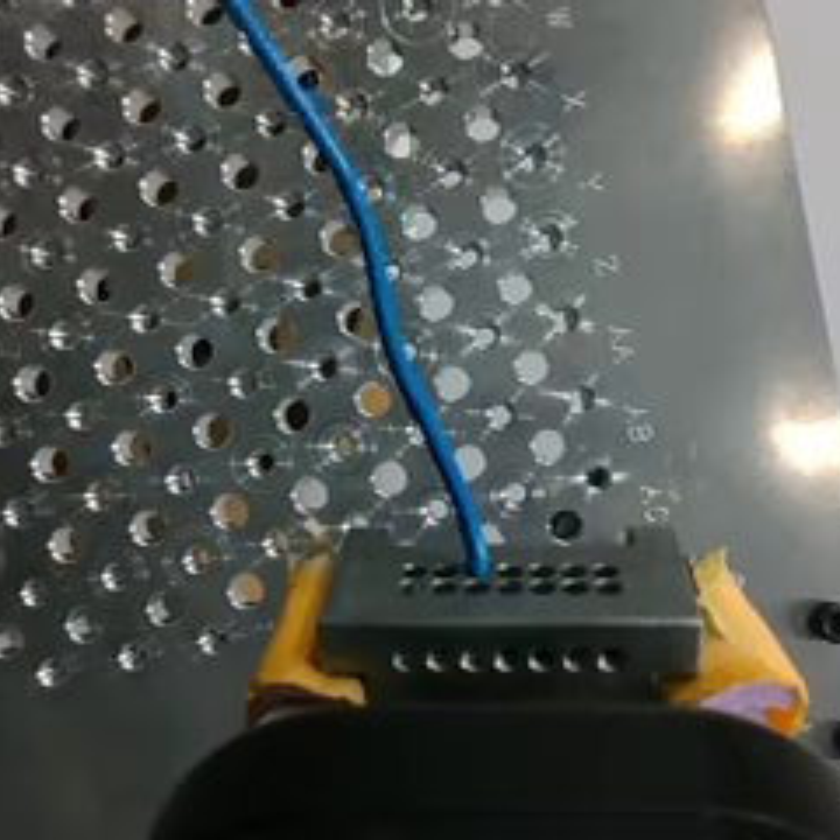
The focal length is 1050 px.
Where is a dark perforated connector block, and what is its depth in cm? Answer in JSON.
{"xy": [565, 628], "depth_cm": 10.8}
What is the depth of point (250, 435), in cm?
25.7
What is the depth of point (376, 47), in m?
0.255
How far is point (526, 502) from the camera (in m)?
0.258
